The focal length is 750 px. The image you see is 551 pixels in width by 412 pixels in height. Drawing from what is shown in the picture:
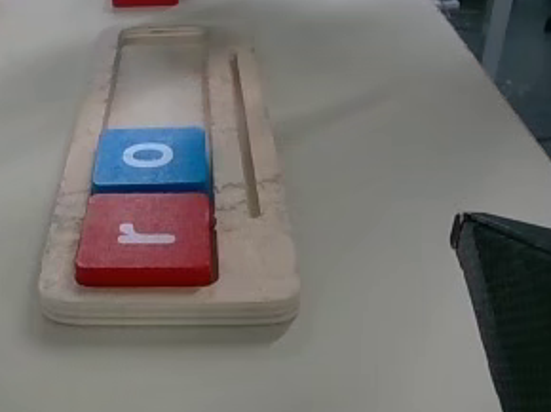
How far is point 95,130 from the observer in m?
0.231

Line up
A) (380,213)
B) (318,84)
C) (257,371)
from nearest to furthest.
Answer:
(257,371), (380,213), (318,84)

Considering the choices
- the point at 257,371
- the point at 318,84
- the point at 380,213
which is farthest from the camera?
the point at 318,84

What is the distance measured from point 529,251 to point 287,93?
18.6cm

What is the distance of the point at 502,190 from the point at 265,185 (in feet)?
0.228

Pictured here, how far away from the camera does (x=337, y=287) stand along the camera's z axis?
0.186 metres

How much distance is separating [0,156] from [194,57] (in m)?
0.088

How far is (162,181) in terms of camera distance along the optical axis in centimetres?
19.9

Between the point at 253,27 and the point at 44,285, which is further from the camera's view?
the point at 253,27

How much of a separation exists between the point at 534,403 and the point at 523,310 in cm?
1.0

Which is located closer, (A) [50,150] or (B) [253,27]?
(A) [50,150]

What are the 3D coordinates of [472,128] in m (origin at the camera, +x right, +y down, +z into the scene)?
(0.063, -0.025, 0.254)

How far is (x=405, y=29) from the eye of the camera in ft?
1.039

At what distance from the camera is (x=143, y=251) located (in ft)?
0.573

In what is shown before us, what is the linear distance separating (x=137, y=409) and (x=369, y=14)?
228 millimetres

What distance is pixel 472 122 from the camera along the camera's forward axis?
0.258m

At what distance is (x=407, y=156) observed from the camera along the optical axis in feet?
0.781

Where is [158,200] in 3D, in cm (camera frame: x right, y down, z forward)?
(-3.0, -0.1, 19.2)

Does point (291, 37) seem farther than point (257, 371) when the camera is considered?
Yes

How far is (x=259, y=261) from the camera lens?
181mm

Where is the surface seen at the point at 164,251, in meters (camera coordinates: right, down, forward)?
(-0.026, 0.011, 0.175)

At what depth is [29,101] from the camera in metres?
0.259

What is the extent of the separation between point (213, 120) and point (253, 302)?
3.37 inches
